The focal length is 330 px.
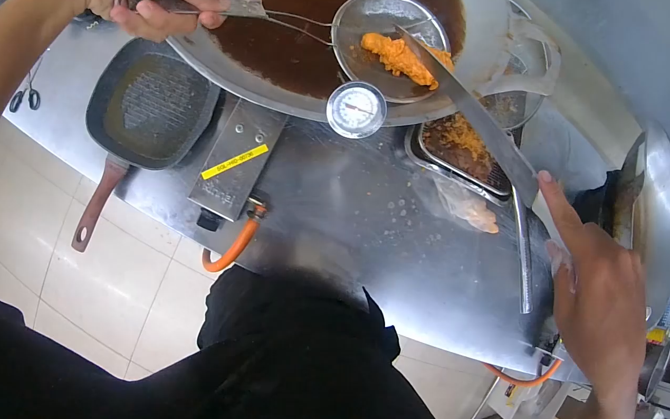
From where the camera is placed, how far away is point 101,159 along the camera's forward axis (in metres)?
0.473

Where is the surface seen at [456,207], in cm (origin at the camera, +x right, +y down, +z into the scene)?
(24.0, 0.0, 61.2)

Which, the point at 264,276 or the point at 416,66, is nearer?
the point at 416,66

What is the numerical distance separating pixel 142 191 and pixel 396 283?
0.515m

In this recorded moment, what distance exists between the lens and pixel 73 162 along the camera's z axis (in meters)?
0.469

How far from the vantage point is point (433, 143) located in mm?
598

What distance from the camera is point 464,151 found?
595 mm

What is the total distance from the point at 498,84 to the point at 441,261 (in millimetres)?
411

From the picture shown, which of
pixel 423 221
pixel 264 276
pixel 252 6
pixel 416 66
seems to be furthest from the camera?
pixel 423 221

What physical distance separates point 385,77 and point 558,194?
0.812 ft

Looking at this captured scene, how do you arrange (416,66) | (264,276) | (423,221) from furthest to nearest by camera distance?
(423,221)
(264,276)
(416,66)

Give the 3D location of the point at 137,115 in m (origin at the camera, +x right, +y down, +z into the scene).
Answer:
(-0.368, -0.173, 0.509)

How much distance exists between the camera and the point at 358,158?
60.1 cm

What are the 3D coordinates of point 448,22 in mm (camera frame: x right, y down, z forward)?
(176, -267, 399)

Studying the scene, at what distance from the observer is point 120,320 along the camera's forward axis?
1.276m

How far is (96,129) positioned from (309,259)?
47.8 centimetres

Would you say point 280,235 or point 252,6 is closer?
point 252,6

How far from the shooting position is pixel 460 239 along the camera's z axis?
0.665 m

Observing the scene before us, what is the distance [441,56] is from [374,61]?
0.086 meters

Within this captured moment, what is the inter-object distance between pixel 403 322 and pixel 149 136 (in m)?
0.612

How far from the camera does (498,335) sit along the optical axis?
702 mm

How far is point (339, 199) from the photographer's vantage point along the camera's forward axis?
597 mm
